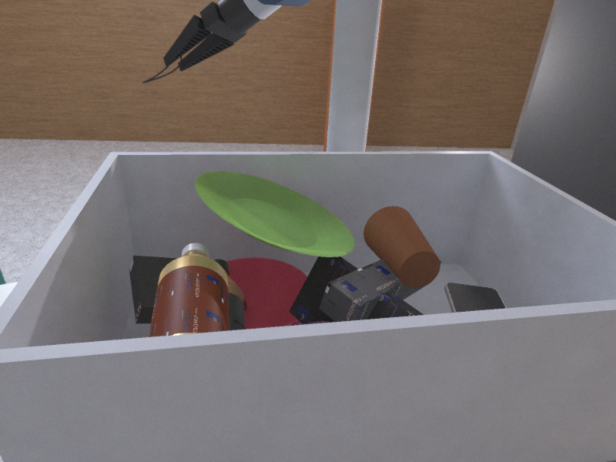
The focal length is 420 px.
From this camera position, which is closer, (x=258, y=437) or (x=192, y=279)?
(x=258, y=437)

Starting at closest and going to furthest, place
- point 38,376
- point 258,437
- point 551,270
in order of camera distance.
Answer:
point 38,376 < point 258,437 < point 551,270

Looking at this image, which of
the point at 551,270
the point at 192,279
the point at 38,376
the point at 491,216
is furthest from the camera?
the point at 491,216

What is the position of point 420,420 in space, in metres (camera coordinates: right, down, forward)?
(0.096, 0.161, 0.355)

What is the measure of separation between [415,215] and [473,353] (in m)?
0.42

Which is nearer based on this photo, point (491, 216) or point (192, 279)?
point (192, 279)

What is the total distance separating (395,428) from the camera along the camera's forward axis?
0.35 metres

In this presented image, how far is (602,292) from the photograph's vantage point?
0.49 m

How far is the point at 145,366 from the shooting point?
0.27 meters

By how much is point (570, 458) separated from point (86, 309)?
529 millimetres

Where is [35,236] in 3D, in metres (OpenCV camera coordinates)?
(-1.526, 0.032, 2.332)

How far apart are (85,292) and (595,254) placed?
1.896 ft

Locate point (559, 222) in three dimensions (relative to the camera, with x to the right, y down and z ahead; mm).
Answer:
(331, -12, 548)

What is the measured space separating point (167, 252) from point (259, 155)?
219 mm

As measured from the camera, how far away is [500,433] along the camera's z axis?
0.39 metres

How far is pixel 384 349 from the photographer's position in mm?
306

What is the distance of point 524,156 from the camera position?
103.5 centimetres

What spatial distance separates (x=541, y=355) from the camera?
0.34 m

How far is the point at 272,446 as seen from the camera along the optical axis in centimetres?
33.6

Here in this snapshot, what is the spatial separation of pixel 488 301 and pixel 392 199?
9.64 inches

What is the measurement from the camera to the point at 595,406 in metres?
0.40

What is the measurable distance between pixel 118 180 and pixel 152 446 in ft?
1.26

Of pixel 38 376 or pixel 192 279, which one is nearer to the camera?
pixel 38 376
